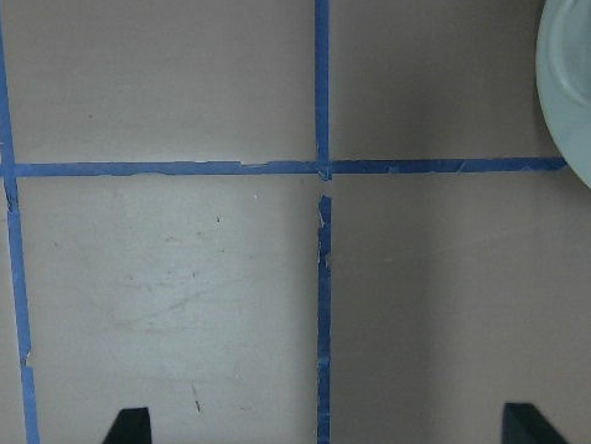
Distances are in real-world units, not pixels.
| direct distance pixel (404, 122)–pixel (280, 373) | 21.9 centimetres |
| lens-to-pixel (337, 143) distance | 42.7 centimetres |
| pixel (346, 94) distance from pixel (337, 143) | 3.6 centimetres |
| depth at pixel (280, 373) | 46.1 centimetres |
| pixel (394, 223) camera distance | 43.9 centimetres |
| pixel (346, 94) depth value | 42.0 centimetres |
